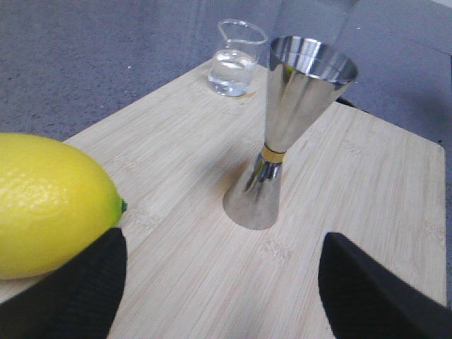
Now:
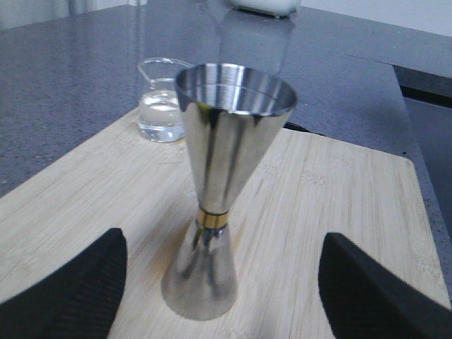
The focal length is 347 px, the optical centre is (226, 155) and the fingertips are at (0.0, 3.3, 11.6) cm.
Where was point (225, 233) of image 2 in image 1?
[279, 169]
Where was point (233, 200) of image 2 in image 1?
[291, 144]
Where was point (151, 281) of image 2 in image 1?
[215, 196]
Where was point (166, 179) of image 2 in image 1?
[228, 126]
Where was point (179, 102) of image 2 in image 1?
[270, 62]
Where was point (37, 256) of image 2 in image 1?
[135, 163]
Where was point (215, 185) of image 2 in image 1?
[282, 129]
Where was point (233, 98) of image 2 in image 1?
[307, 66]
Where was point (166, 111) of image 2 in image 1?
[232, 69]
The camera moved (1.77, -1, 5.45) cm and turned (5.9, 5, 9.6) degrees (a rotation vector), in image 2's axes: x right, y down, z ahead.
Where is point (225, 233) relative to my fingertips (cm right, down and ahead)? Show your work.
In image 1: (279, 169)
Lens distortion: small
With the camera's turn undone = (279, 169) rotated by (-5.9, -5, -9.6) degrees = (253, 198)
Parallax in y = 198 - 233 = -35 px
Pixels from centre = 198 - 155 = 43 px
Depth = (focal length * move down - pixels from centre * move ahead) / parallax = (347 * (-1) - 43 * 5.45) / (-35) = (-347 - 234.35) / (-35) = -581.35 / (-35) = 16.6 cm
Right of the camera = (x - centre x) * depth / focal length = (225 - 226) * 16.6 / 347 = 0.0 cm
Down from the camera = (y - centre y) * depth / focal length = (233 - 155) * 16.6 / 347 = 3.7 cm
Offset = (right, down, depth) - fingertips = (0.0, 3.7, 16.6) - (0.0, 3.3, 11.6) = (0.0, 0.4, 5.0) cm
Is that point where the fingertips would close? no
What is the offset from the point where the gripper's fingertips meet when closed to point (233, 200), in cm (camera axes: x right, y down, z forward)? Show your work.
In image 1: (291, 144)
Lens distortion: small
With the camera's turn undone = (291, 144) rotated by (-5.9, -5, -9.6) degrees = (260, 171)
Parallax in y = 171 - 200 = -29 px
Pixels from centre = 171 - 155 = 16 px
Depth = (focal length * move down - pixels from centre * move ahead) / parallax = (347 * (-1) - 16 * 5.45) / (-29) = (-347 - 87.2) / (-29) = -434.2 / (-29) = 15.0 cm
Right of the camera = (x - centre x) * depth / focal length = (233 - 226) * 15.0 / 347 = 0.3 cm
Down from the camera = (y - centre y) * depth / focal length = (200 - 155) * 15.0 / 347 = 1.9 cm
Offset = (right, down, depth) - fingertips = (0.3, 1.9, 15.0) - (0.0, 3.3, 11.6) = (0.3, -1.4, 3.4) cm
Is that point where the fingertips would close? no
